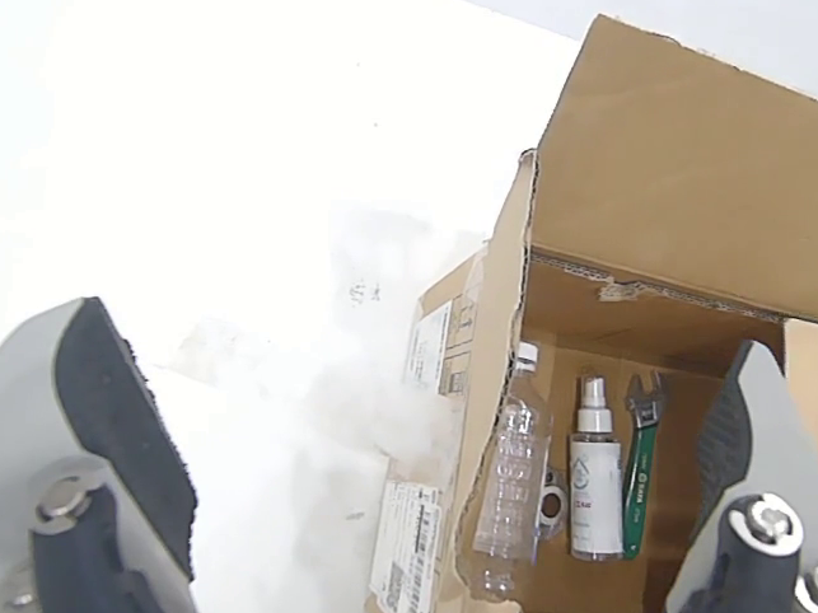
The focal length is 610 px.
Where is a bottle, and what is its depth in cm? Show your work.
Position in the image: (597, 458)
Edge pixels: (594, 375), (596, 560)
Apparent size = sqrt((596 - 594)^2 + (560 - 375)^2) = 185 px
Actual size ≈ 13.9 cm
Distance from the camera = focal length * actual size / apparent size = 610 * 13.9 / 185 = 45.8 cm
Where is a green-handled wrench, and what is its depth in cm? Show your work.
Position in the image: (641, 402)
Edge pixels: (640, 549), (645, 392)
Apparent size = sqrt((645 - 640)^2 + (549 - 392)^2) = 157 px
Actual size ≈ 12.8 cm
Distance from the camera = focal length * actual size / apparent size = 610 * 12.8 / 157 = 49.7 cm
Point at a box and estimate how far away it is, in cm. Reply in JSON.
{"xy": [687, 211], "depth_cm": 33.1}
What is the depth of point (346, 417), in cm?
45.5
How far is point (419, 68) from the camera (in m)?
0.515
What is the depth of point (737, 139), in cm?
30.6
